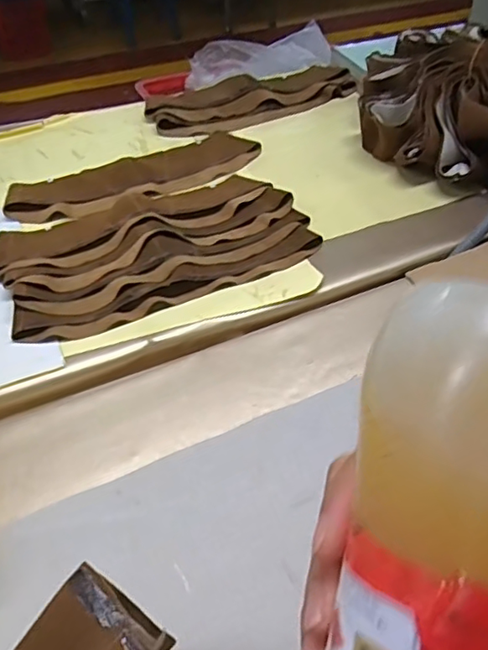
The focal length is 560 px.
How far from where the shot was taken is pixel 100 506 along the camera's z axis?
0.475 meters

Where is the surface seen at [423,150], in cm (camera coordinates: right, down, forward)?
(24.3, -23.6, 76.6)

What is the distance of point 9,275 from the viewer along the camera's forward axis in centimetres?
61.8

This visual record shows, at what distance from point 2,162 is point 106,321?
0.370 metres

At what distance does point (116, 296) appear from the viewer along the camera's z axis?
0.613m

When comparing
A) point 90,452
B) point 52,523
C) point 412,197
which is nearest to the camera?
point 52,523

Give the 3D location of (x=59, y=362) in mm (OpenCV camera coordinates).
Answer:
(-186, 38, 569)

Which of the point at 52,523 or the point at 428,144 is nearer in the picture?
the point at 52,523

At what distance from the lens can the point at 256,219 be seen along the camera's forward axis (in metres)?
0.712

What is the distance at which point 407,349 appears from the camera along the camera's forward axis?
0.134 m

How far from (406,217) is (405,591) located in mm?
654

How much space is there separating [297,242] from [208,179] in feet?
0.589

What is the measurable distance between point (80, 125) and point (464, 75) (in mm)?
576

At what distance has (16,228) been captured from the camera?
0.694 m

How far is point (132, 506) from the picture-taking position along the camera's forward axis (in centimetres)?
47.8

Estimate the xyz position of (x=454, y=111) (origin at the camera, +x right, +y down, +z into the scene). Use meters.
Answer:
(0.295, -0.299, 0.794)

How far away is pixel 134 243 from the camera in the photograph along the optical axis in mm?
652

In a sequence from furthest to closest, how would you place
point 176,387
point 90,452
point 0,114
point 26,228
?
point 0,114, point 26,228, point 176,387, point 90,452

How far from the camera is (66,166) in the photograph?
808 mm

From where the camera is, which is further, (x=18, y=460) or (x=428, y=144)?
(x=428, y=144)

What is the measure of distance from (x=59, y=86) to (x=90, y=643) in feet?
9.209

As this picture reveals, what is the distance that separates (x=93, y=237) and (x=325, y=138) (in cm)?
39.9

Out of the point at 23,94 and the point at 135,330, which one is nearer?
the point at 135,330
